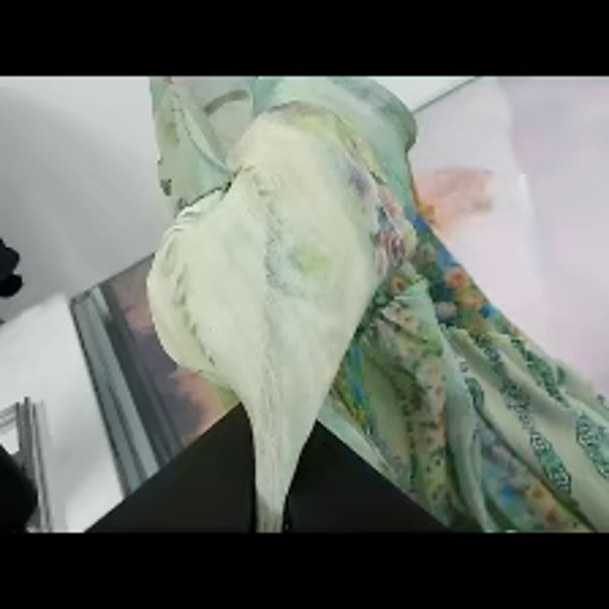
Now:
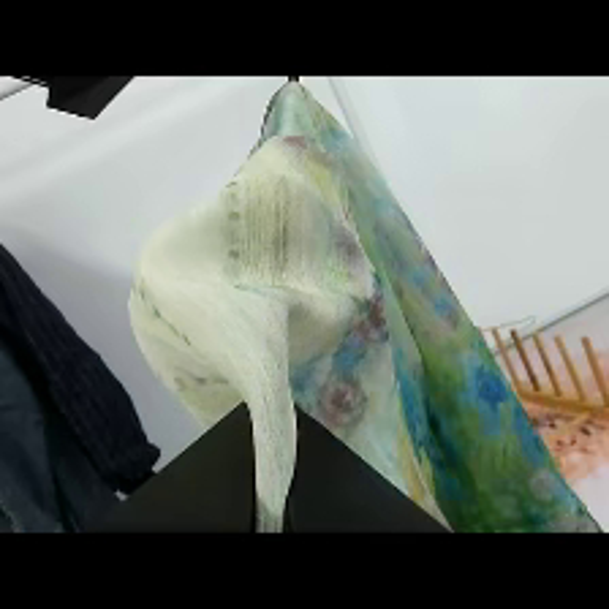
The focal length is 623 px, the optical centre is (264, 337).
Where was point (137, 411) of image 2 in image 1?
out of view
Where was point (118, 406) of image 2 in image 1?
out of view
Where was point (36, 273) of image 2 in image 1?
out of view
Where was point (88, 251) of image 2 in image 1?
out of view
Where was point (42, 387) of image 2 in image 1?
out of view
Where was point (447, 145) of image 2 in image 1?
out of view
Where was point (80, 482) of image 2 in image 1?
out of view
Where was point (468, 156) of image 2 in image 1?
out of view
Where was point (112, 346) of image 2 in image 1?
out of view
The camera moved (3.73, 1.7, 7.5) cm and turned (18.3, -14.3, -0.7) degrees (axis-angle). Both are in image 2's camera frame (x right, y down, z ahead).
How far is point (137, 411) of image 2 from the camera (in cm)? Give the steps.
In image 1: out of view, so can't triangulate
Depth ≈ 105.6 cm
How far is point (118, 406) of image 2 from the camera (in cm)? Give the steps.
In image 1: out of view, so can't triangulate
Depth ≈ 100.1 cm
